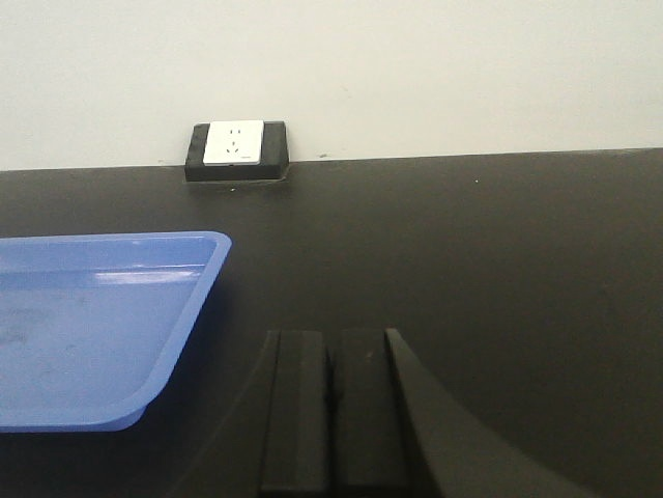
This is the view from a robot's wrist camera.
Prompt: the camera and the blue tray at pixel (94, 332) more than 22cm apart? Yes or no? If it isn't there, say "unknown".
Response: yes

